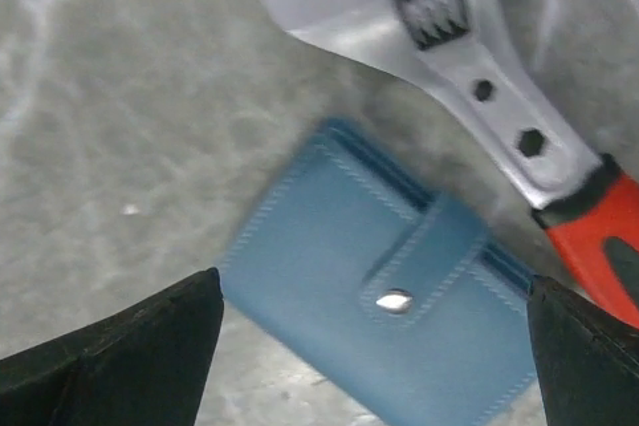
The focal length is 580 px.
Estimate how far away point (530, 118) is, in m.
0.167
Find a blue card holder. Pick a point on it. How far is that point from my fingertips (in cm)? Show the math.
Where the fingertips would meet: pixel (371, 284), depth ≈ 14.9 cm
Blue card holder: pixel (365, 268), depth ≈ 18.2 cm
Forward = object depth - fingertip depth = 18.2 - 14.9 = 3.3 cm
Right of the fingertips ≈ -0.3 cm
Down from the fingertips ≈ -0.1 cm
Distance = √(forward² + right² + down²) = √(3.3² + (-0.3)² + (-0.1)²) = 3.3 cm
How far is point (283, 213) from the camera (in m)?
0.182
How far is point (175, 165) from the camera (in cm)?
20.7
